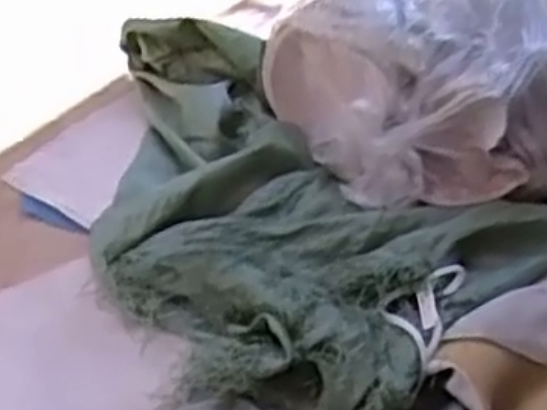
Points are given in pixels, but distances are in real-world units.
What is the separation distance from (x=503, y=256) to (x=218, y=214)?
35.3cm

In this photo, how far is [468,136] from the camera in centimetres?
130.5

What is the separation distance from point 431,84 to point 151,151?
367 millimetres

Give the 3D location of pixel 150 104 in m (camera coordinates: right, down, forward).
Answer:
(-0.167, -0.136, 1.392)

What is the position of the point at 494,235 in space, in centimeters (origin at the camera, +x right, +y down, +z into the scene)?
(27.0, 3.7, 123.0)

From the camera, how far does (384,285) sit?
1044 millimetres

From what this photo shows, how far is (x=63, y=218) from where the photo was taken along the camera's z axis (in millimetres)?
1217

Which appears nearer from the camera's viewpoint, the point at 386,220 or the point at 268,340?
the point at 268,340

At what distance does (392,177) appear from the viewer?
1.217m

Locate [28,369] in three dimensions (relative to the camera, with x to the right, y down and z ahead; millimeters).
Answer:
(-247, 166, 1031)

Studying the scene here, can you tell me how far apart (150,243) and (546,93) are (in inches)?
20.06

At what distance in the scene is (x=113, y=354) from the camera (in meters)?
1.051

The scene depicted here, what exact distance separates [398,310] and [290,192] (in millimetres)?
236

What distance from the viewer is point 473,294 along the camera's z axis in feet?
3.481

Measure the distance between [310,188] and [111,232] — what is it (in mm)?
260

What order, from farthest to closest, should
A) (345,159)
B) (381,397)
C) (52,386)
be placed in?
(345,159), (52,386), (381,397)

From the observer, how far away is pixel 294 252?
3.805 ft

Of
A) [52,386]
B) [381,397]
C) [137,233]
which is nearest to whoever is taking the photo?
[381,397]

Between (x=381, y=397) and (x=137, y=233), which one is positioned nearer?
(x=381, y=397)

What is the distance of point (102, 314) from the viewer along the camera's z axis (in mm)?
1090

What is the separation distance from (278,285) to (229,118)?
14.85 inches

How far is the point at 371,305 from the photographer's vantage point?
103.8cm

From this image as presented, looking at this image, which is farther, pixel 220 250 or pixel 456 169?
pixel 456 169
